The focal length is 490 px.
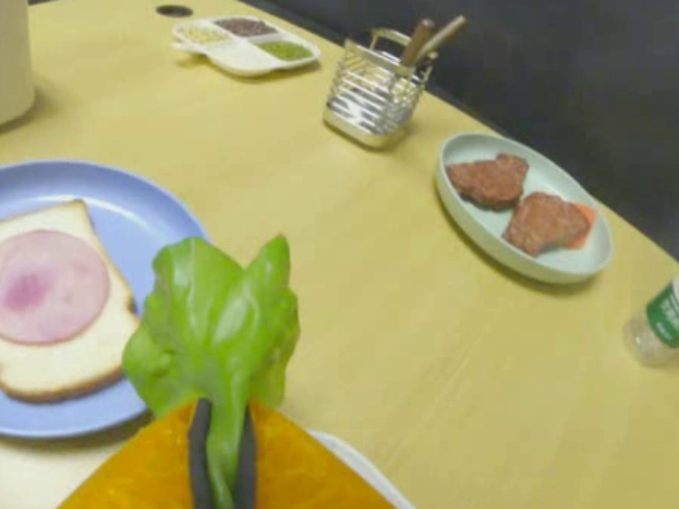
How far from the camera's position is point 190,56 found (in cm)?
52.2

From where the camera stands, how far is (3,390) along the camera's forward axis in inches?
7.76

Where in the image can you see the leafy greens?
[220, 327]

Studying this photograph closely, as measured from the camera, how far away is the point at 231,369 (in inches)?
5.49

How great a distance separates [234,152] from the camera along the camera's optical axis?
0.41m

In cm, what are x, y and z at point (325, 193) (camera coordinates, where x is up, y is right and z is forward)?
(5.9, -1.1, 41.4)

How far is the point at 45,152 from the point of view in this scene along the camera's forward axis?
0.34 metres

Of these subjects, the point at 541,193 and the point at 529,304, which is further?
the point at 541,193

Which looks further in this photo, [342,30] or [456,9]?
[342,30]

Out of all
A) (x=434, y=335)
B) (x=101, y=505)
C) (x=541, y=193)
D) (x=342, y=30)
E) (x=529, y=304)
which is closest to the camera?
(x=101, y=505)

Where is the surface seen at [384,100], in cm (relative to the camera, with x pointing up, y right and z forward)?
(16.5, 4.8, 44.7)

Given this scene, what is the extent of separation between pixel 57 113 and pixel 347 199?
280mm

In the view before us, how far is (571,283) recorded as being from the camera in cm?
43.9

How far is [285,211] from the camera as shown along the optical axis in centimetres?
38.3

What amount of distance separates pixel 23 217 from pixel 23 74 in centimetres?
17.3

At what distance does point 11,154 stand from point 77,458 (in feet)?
0.93

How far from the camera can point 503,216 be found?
46.6 cm

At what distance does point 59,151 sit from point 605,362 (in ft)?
1.69
